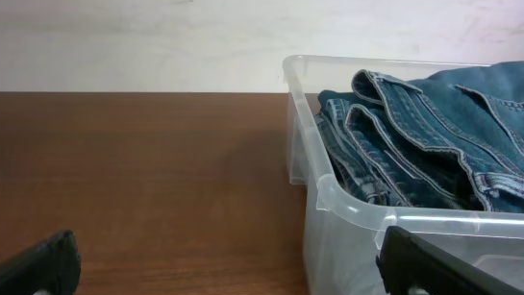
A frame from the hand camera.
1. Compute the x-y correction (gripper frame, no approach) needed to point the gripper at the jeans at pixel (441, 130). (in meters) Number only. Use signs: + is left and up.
-0.187, -0.046
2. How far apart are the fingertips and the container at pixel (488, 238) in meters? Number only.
0.159
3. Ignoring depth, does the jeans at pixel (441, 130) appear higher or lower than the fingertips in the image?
higher
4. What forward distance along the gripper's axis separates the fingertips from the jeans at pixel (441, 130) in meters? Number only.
0.179
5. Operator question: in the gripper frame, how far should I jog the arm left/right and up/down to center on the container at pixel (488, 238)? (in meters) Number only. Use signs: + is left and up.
-0.139, -0.052
